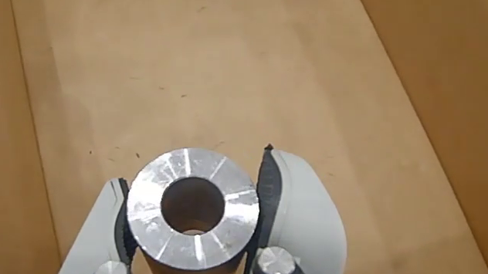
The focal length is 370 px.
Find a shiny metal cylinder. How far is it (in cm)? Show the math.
Position in the image: (200, 254)
Edge pixels: (141, 248), (255, 188)
Apparent span = sqrt((255 - 141)^2 + (248 - 188)^2) = 129 px
Real span ≈ 3.7 cm
Distance = focal length * real span / apparent span = 370 * 3.7 / 129 = 10.6 cm
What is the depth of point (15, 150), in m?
0.165
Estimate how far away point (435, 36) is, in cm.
17.0
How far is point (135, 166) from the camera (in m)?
0.191
